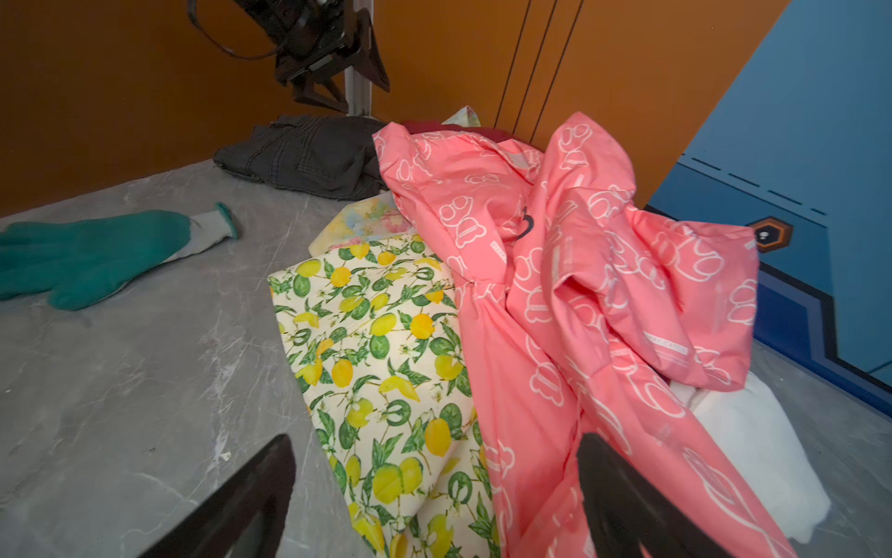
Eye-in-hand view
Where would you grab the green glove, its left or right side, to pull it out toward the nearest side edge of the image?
left
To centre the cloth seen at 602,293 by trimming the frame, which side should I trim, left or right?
left
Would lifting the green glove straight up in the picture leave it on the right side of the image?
no
